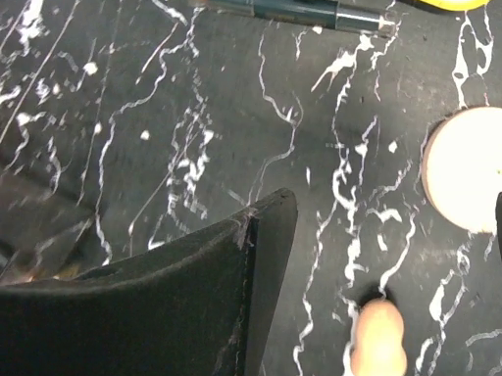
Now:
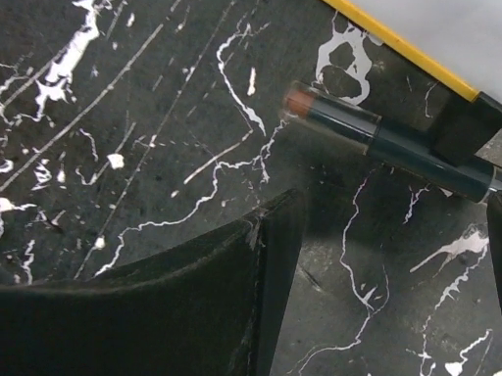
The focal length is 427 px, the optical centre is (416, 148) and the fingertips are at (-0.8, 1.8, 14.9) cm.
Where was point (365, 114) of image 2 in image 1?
out of view
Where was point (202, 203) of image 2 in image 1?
[159, 82]
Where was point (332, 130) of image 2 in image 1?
[227, 3]
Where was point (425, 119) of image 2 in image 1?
out of view
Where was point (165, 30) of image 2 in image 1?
out of view
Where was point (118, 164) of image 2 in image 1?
[92, 71]
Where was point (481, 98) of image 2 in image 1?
out of view
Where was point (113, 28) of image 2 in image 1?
out of view
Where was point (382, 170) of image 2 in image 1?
[271, 27]
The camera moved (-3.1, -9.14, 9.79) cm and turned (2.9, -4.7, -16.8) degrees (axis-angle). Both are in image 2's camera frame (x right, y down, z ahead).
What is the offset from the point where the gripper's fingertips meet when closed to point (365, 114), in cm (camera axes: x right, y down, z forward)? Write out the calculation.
In image 1: out of view, so can't triangulate
Depth ≈ 16.5 cm
Right of the camera = (x - centre x) × depth / focal length = (365 - 416) × 16.5 / 427 = -2.0 cm
Down from the camera = (y - centre y) × depth / focal length = (114 - 148) × 16.5 / 427 = -1.3 cm
From the fingertips = (right, down, depth) - fingertips = (-2.0, -1.3, 16.5) - (-0.8, 1.8, 14.9) = (-1.2, -3.1, 1.6) cm
Would closing now pinch that exact spot? no
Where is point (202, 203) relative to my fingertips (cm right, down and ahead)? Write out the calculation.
In image 1: (159, 82)
Lens distortion: small
With the camera's turn undone = (159, 82) rotated by (-2.9, 4.7, 16.8) degrees = (231, 43)
Parallax in y = 43 - 203 = -160 px
Pixels from centre = 43 - 148 = -105 px
Depth = (focal length × move down - pixels from centre × move ahead) / parallax = (427 × (-9.14) - (-105) × 9.79) / (-160) = (-3902.78 - (-1027.95)) / (-160) = -2874.83 / (-160) = 18.0 cm
Right of the camera = (x - centre x) × depth / focal length = (202 - 416) × 18.0 / 427 = -9.0 cm
Down from the camera = (y - centre y) × depth / focal length = (203 - 148) × 18.0 / 427 = 2.3 cm
From the fingertips = (right, down, depth) - fingertips = (-9.0, 2.3, 18.0) - (-0.8, 1.8, 14.9) = (-8.2, 0.5, 3.1) cm
Would closing now pinch that exact spot? no
